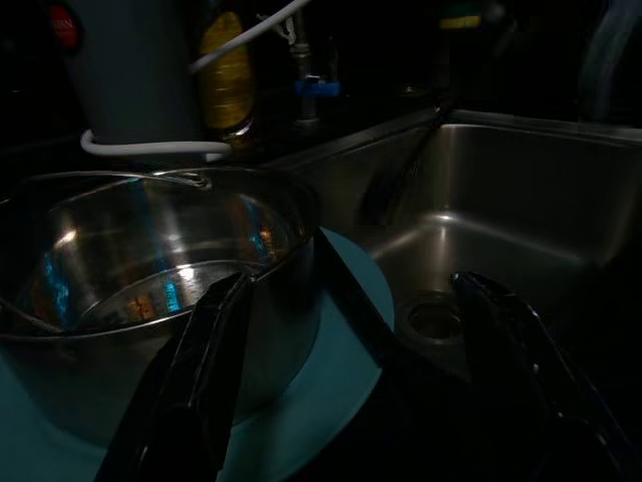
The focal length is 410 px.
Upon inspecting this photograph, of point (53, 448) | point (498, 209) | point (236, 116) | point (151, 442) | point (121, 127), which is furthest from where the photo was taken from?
point (498, 209)

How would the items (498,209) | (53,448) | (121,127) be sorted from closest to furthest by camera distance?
(53,448) → (121,127) → (498,209)

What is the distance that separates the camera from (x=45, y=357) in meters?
0.125

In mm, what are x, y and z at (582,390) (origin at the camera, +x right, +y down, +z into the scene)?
(43, 25, 67)

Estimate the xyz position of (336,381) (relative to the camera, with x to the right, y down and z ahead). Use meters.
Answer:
(0.005, 0.058, 0.165)

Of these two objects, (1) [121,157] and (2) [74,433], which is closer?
(2) [74,433]

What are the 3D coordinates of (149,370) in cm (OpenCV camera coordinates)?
(-3.2, 2.4, 7.3)

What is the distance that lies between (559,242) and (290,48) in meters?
0.491

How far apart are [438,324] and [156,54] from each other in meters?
0.463

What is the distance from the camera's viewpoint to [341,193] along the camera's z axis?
1.918 feet

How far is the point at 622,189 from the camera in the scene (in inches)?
21.29

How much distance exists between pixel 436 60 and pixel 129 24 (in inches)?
22.36

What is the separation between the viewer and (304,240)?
0.559 ft

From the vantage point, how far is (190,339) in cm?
7.8

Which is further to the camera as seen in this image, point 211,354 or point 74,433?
point 74,433

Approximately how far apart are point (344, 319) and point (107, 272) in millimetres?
136

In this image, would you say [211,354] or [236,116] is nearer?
[211,354]

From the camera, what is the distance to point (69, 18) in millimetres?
350

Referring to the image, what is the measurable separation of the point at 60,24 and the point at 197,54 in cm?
14.9

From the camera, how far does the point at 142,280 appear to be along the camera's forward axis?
23.8cm

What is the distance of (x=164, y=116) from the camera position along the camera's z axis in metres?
0.404

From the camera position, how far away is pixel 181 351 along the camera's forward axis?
0.076 m

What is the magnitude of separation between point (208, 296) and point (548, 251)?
65.2 centimetres
